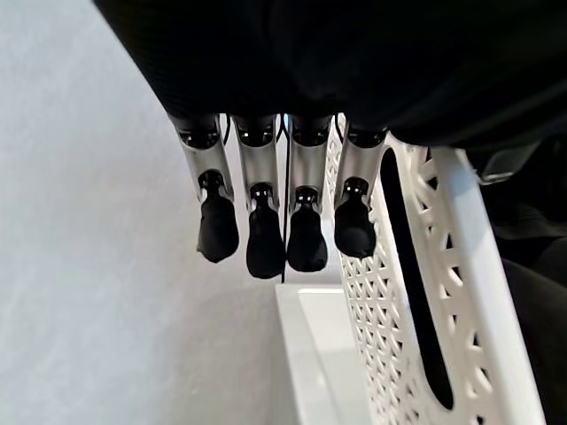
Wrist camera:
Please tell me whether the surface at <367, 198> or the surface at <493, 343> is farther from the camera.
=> Looks like the surface at <367, 198>.
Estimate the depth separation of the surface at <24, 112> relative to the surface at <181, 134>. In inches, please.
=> Depth difference is 9.9 inches.
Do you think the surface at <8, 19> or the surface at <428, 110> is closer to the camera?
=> I'd say the surface at <428, 110>.
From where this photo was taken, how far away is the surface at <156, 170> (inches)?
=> Depth: 15.0 inches.
